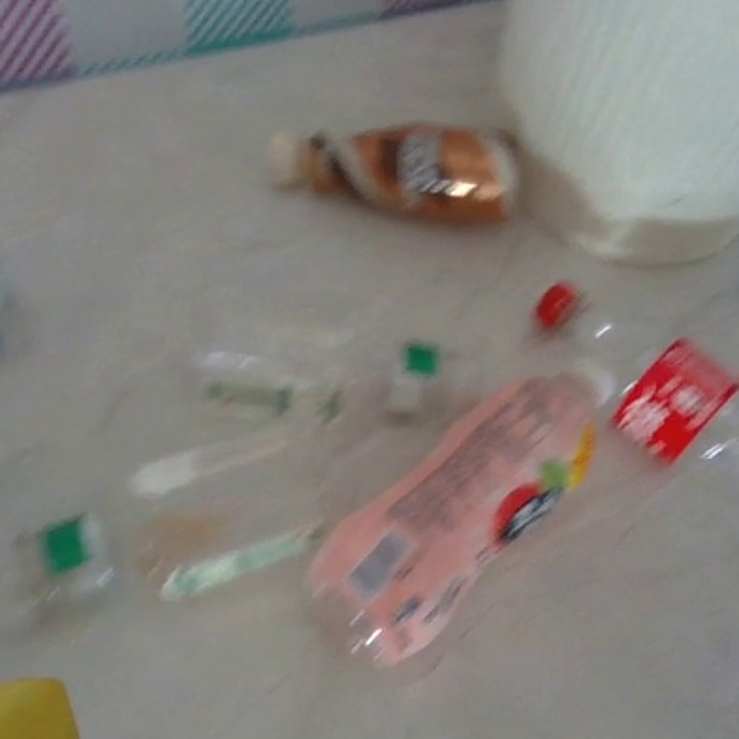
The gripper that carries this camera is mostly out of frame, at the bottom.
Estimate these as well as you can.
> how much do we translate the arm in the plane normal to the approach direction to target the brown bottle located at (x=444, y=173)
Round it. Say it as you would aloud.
Right: one centimetre, up: two centimetres
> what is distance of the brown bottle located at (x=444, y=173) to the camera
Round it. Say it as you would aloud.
Forty-seven centimetres
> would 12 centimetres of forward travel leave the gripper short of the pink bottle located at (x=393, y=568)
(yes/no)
Yes
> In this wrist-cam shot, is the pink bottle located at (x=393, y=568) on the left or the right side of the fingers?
Left
